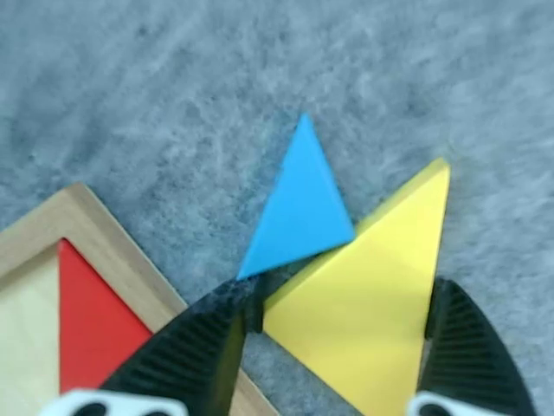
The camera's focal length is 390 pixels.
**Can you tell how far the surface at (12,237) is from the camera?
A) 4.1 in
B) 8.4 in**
A

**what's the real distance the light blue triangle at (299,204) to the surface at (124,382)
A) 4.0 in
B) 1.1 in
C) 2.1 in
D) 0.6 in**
C

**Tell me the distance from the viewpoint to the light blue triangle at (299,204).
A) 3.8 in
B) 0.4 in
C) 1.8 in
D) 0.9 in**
A

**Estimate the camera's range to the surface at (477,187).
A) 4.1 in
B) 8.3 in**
A

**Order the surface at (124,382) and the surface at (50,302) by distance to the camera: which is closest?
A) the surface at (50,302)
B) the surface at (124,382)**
B

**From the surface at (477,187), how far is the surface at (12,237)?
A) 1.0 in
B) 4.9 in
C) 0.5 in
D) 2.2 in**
B

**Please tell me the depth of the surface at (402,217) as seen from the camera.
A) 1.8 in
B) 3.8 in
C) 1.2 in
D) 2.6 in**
B

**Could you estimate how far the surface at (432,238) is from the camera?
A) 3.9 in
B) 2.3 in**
A

